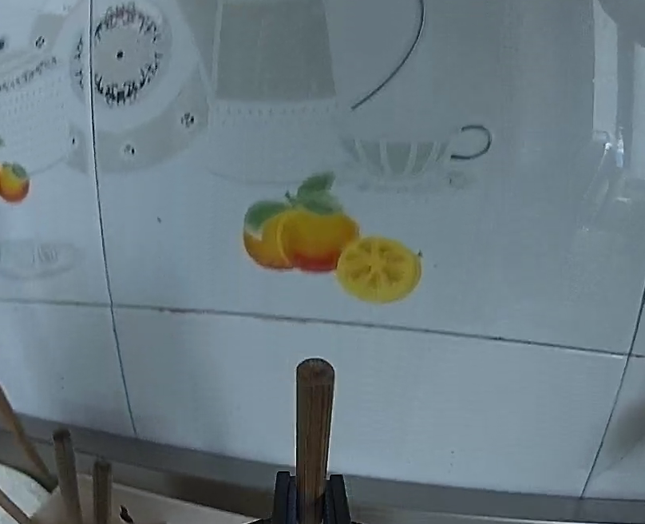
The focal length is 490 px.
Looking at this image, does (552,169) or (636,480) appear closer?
(552,169)

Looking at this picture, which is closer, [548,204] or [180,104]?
[548,204]

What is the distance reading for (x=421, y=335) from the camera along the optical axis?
274 millimetres

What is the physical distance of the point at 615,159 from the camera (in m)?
0.226

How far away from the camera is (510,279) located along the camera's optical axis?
0.838ft

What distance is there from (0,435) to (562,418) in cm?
45.2

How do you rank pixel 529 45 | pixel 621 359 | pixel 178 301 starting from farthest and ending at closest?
pixel 178 301, pixel 621 359, pixel 529 45

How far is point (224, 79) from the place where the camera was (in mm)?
258

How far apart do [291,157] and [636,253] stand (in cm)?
19.7

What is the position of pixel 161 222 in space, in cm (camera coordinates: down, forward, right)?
(-2.6, 28.8, -9.6)

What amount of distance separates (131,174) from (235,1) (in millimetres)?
121

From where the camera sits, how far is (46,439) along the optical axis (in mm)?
339

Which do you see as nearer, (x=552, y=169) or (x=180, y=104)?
(x=552, y=169)

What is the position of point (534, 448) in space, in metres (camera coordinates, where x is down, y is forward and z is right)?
(0.113, 0.276, 0.137)

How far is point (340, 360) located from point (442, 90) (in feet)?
0.540

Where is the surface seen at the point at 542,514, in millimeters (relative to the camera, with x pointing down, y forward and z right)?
(159, 269, 149)

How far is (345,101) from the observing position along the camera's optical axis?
0.818ft

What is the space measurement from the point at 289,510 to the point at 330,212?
7.44 inches

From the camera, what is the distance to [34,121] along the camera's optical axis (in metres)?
0.286

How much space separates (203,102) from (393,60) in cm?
10.5

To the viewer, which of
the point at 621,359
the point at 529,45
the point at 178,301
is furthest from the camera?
the point at 178,301

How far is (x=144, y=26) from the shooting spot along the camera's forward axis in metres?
0.257

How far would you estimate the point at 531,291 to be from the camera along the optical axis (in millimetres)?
254
